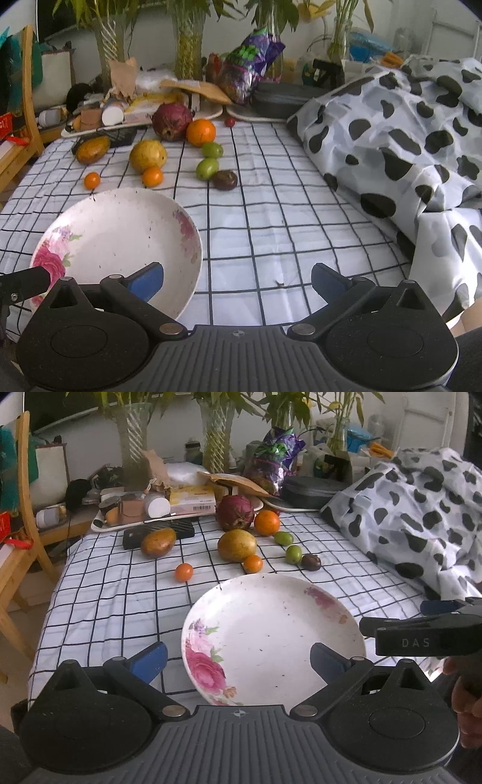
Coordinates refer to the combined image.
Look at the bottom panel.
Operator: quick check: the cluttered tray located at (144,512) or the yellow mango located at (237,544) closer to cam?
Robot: the yellow mango
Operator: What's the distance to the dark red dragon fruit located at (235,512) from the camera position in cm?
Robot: approx. 40.7 cm
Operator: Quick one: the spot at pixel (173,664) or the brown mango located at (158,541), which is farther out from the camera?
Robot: the brown mango located at (158,541)
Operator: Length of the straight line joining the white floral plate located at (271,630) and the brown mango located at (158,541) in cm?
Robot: approx. 23.6 cm
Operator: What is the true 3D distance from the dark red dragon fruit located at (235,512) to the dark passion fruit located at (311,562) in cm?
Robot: approx. 16.9 cm
